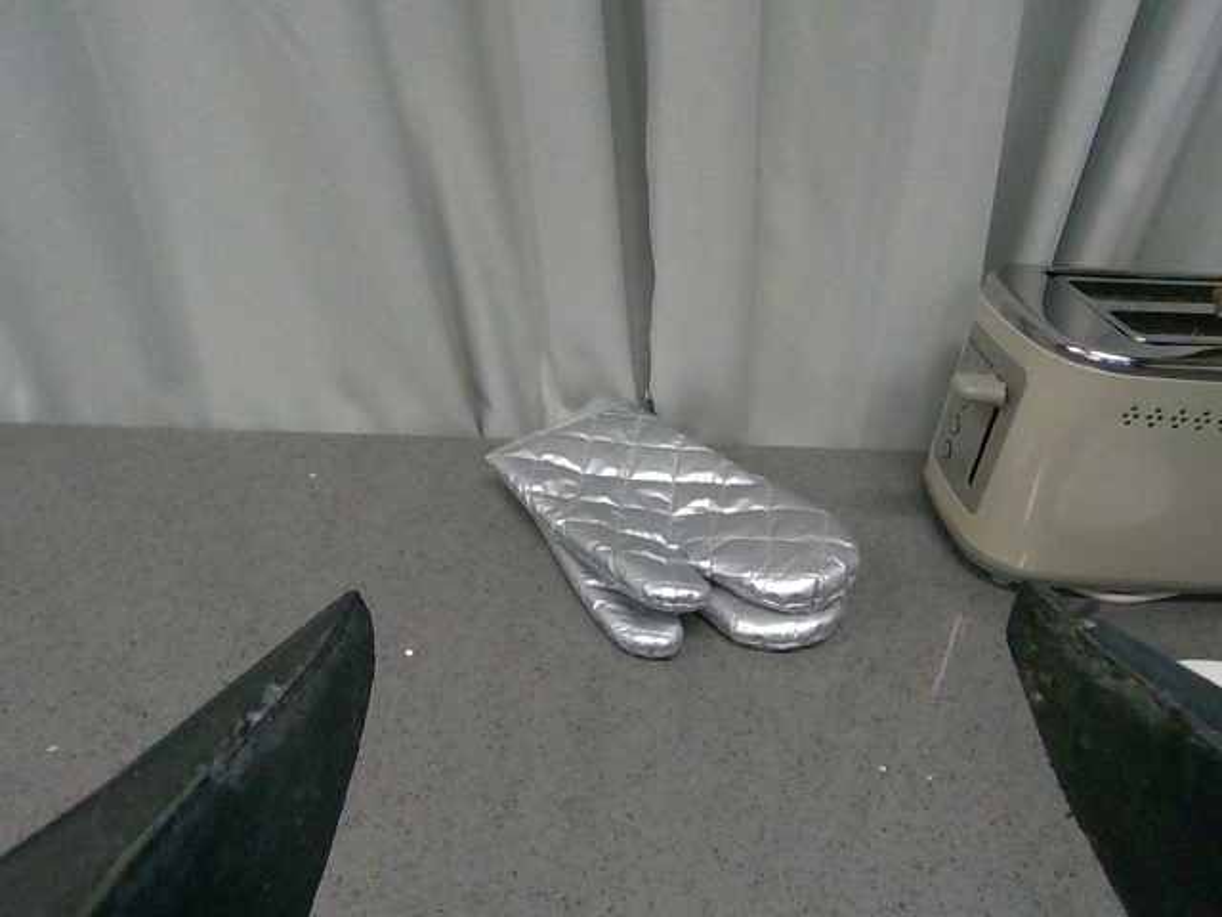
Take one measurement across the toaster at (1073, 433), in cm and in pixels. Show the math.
Real size ≈ 22.4 cm
Endpoints: (1073, 270), (1073, 587)
Apparent size = 587 - 270 = 317 px
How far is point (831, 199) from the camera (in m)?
0.574
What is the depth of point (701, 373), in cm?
64.1
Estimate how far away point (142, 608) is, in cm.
49.3
